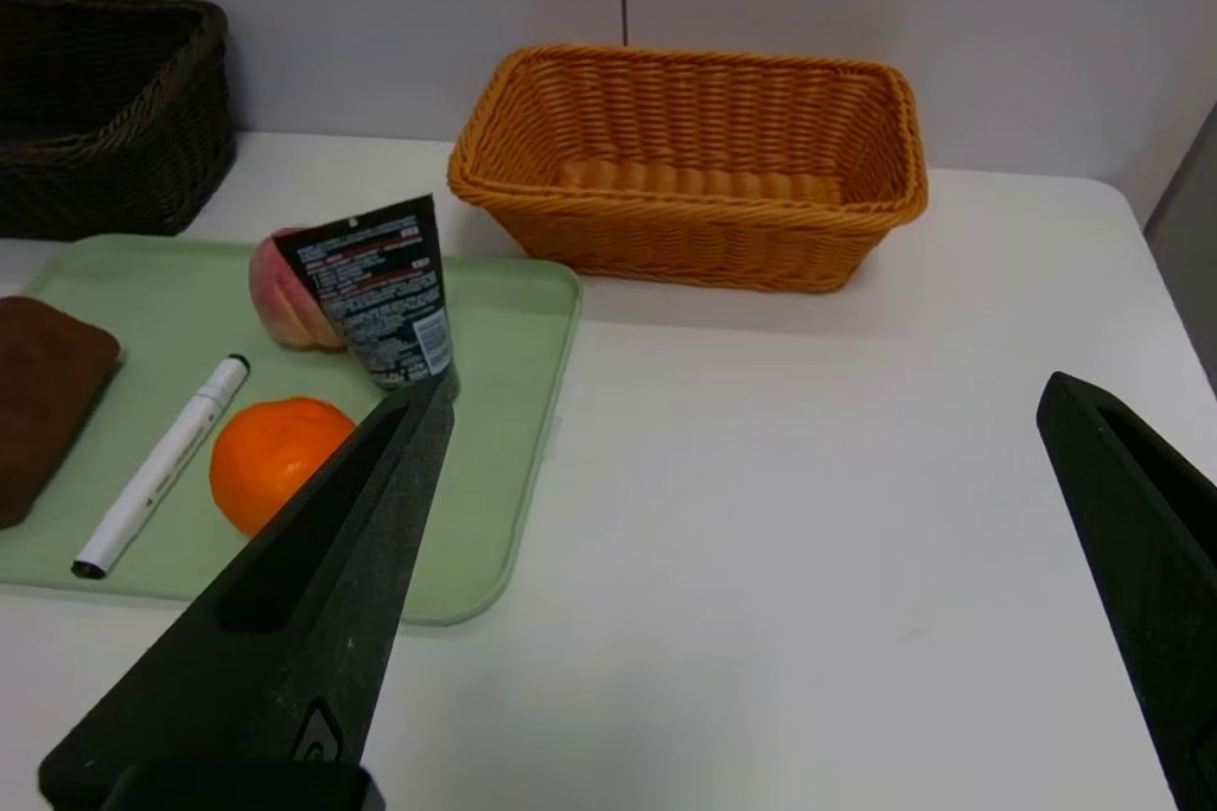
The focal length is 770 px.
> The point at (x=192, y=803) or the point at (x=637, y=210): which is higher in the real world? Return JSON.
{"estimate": "point at (x=192, y=803)"}
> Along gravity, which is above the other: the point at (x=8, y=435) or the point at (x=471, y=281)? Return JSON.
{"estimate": "point at (x=8, y=435)"}
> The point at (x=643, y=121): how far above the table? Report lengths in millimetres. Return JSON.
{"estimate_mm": 39}
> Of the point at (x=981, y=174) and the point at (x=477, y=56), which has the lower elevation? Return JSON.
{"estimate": "point at (x=981, y=174)"}
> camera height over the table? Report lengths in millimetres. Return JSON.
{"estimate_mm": 351}
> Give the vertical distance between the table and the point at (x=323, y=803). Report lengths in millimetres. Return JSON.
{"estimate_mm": 291}
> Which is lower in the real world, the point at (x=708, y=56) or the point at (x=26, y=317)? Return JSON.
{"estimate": "point at (x=26, y=317)"}
